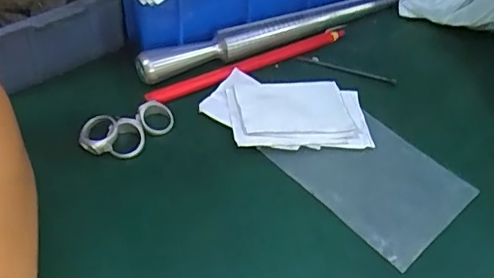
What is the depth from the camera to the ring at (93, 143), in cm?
31.9
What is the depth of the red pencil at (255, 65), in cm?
37.1
